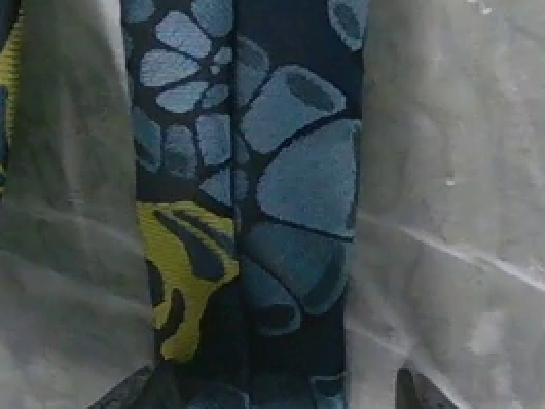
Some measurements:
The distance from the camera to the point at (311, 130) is 12.4 centimetres.
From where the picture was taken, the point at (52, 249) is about 14.8 centimetres away.
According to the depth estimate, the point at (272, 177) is 12.7 centimetres from the camera.
